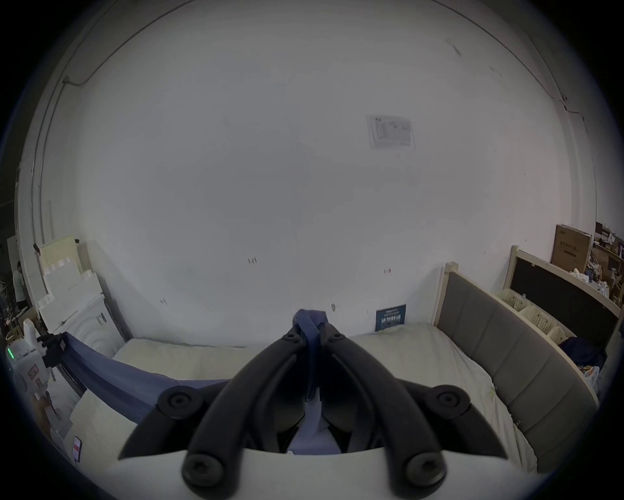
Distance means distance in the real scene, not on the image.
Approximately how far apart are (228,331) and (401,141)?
50.01 inches

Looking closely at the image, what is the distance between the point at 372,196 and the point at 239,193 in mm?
558

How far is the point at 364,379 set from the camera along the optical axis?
0.06 metres

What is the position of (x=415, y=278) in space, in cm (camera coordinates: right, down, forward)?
(52.6, 14.1, 83.5)

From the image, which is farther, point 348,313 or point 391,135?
point 348,313

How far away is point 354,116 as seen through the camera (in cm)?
63.2

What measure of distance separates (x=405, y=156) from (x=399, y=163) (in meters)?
0.05

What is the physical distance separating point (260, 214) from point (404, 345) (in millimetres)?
888

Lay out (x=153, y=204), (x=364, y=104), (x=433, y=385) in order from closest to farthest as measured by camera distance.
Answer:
(x=433, y=385) < (x=364, y=104) < (x=153, y=204)

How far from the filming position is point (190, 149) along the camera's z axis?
0.64 metres

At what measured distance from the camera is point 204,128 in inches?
24.32

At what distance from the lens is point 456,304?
26.20 inches

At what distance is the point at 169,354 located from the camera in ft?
2.35

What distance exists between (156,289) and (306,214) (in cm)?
96.7

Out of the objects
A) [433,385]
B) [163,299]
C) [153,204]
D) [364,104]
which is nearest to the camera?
[433,385]

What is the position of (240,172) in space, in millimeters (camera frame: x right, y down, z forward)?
(-294, -323, 684)

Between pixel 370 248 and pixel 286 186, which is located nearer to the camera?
pixel 286 186

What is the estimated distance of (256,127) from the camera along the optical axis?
63.4cm

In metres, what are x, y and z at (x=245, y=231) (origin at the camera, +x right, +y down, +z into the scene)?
(-0.282, -0.078, 0.751)

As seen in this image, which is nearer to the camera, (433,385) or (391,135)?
(433,385)

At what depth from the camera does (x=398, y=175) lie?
0.70 m

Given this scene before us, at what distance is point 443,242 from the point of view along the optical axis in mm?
788

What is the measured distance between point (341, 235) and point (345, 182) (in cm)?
22.1
